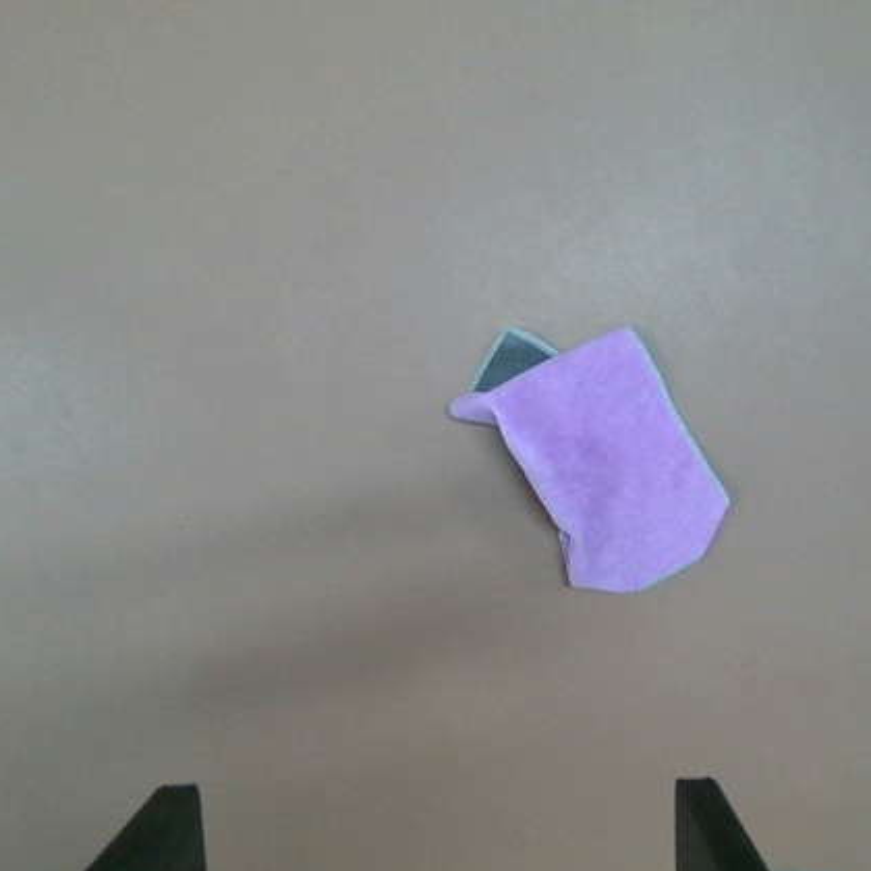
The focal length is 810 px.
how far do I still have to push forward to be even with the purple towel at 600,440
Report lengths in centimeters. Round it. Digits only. 43
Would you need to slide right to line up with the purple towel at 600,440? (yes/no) yes
